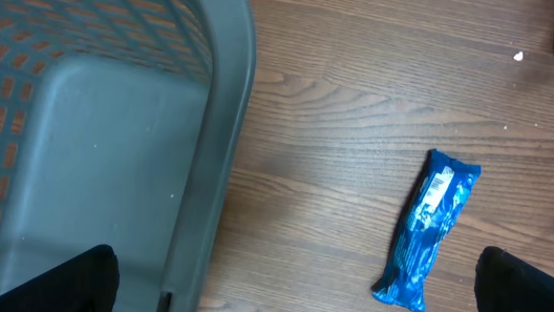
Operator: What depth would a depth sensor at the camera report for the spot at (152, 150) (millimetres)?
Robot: 419
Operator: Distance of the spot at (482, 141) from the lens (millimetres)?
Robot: 403
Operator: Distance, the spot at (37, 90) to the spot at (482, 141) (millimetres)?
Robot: 533
